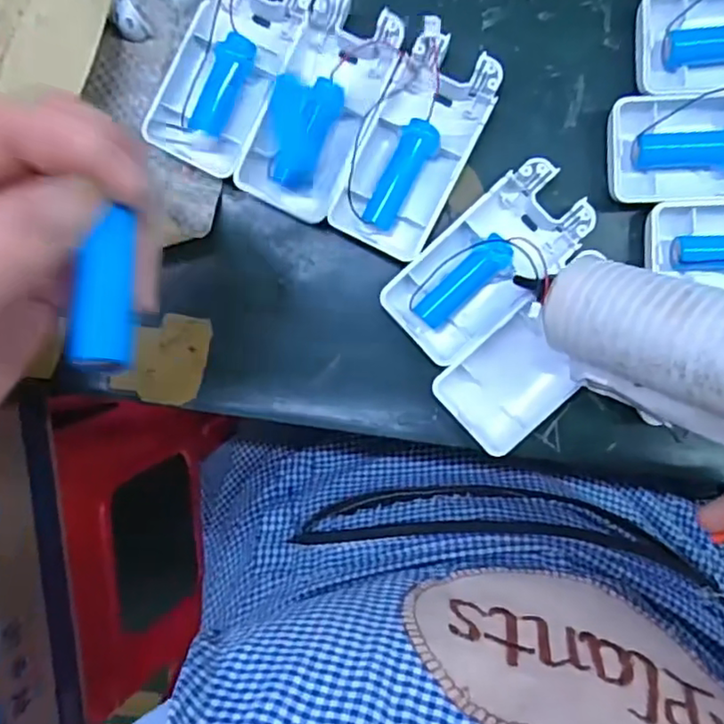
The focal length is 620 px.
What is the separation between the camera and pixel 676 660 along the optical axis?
242 mm

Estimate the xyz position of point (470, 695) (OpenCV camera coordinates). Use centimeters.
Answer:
(3.5, 10.7, 20.3)

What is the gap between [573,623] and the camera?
0.243 m

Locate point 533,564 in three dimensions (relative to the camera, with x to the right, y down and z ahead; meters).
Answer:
(0.086, 0.101, 0.313)

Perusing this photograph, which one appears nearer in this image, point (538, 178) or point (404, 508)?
point (538, 178)

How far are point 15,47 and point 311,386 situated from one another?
0.187 meters

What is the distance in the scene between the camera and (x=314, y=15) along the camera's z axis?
26.7cm

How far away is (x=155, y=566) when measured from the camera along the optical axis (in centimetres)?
71.2

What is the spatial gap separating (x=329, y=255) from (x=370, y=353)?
49 millimetres

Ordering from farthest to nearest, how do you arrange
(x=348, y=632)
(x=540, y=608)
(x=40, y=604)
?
1. (x=40, y=604)
2. (x=540, y=608)
3. (x=348, y=632)

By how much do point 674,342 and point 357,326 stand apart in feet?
0.448

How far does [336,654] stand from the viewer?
0.209 m

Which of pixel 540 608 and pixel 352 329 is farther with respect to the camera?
pixel 352 329

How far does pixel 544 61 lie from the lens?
27.4cm

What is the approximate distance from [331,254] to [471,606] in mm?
161

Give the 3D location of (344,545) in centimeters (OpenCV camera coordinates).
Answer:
(-1.0, 10.0, 34.2)

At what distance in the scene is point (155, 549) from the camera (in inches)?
28.21

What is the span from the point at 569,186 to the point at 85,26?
21.9 cm

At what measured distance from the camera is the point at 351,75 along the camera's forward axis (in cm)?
27.5

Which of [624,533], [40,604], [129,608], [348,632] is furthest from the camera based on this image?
[129,608]

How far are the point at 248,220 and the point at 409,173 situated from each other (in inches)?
3.02

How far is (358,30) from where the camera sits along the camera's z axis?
0.915 ft

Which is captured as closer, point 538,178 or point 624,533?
point 538,178
